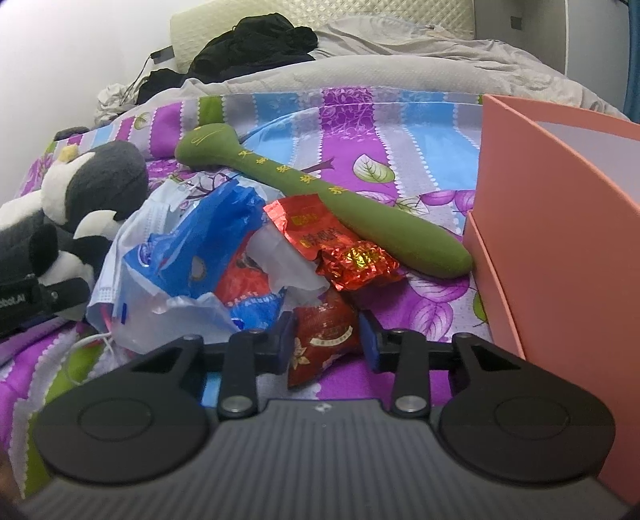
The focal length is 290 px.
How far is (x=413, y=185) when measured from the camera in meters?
0.284

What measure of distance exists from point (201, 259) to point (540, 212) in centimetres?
18.7

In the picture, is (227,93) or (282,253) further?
(227,93)

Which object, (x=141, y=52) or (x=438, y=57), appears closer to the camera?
(x=438, y=57)

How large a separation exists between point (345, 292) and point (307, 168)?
0.615ft

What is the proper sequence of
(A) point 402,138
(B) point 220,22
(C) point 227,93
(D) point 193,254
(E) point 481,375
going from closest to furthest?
(E) point 481,375 < (D) point 193,254 < (A) point 402,138 < (C) point 227,93 < (B) point 220,22

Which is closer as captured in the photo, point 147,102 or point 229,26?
point 147,102

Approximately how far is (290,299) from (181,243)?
0.074m

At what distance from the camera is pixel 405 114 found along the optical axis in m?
0.388

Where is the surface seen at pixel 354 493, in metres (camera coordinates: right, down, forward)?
(0.005, 0.038, 0.034)

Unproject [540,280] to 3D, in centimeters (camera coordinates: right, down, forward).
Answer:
(9.0, 1.4, 10.0)

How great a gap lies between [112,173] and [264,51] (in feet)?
2.155

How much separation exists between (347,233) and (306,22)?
168.1 centimetres

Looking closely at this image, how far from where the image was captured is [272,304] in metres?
0.181

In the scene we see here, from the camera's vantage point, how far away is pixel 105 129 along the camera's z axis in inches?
19.20

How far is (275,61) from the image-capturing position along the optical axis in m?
0.690

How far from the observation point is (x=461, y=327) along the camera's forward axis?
0.160m

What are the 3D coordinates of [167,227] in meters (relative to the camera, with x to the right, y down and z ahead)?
(-0.125, -0.015, 0.213)

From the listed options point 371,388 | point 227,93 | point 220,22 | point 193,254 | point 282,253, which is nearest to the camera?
point 371,388

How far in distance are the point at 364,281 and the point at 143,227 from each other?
0.170 meters

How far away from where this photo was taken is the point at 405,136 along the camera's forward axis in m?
0.363

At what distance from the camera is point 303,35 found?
0.764 meters

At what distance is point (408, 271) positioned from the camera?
0.205 meters
